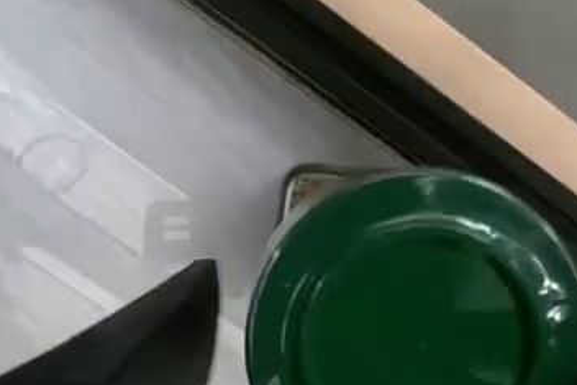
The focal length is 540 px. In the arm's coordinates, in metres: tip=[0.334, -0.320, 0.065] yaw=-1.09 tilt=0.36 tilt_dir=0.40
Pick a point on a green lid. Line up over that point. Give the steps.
Green lid: pixel (417, 321)
Where the gripper would land: (357, 281)
Offset right in the picture ≈ 0.002 m
Offset up in the picture ≈ 0.002 m
Picture right, in the arm's axes = (cos(yaw), sin(yaw)) = (cos(-1.09), sin(-1.09)) = (0.462, -0.887)
Picture up, in the arm's axes = (-sin(yaw), cos(yaw)) = (0.887, 0.462)
Move = offset right · picture right + offset up · picture up = 0.002 · (0.462, -0.887) + 0.002 · (0.887, 0.462) = (0.003, -0.001) m
Target = tip + move = (0.334, -0.320) + (0.003, -0.001) = (0.337, -0.321) m
Length of the move = √(0.003² + (-0.001)²) = 0.003 m
Lined up to begin with (within 0.02 m)? 0.003 < 0.02, so yes
